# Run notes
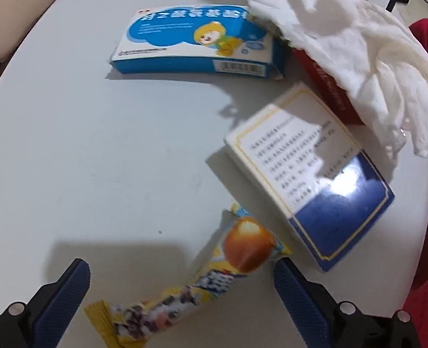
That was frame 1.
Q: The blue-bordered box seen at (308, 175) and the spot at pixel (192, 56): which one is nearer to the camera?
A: the blue-bordered box seen at (308, 175)
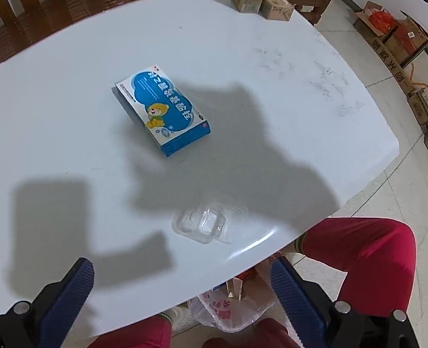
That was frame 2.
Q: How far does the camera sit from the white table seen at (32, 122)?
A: approx. 230 mm
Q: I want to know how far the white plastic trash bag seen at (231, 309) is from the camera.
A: approx. 517 mm
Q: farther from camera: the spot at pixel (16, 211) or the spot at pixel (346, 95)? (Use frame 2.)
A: the spot at pixel (346, 95)
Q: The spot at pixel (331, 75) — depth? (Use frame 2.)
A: approx. 341 mm
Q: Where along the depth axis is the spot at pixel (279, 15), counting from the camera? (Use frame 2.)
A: approx. 352 mm
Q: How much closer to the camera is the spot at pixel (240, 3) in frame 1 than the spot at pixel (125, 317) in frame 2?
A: 40 mm
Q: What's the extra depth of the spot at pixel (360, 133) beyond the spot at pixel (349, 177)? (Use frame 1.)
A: approx. 25 mm
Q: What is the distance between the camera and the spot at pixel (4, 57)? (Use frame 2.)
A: approx. 250 mm
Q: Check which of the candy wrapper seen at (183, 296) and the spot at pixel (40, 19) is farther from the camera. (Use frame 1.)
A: the spot at pixel (40, 19)
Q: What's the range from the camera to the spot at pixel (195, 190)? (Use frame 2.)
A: approx. 241 mm
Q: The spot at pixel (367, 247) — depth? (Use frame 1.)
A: approx. 103 mm
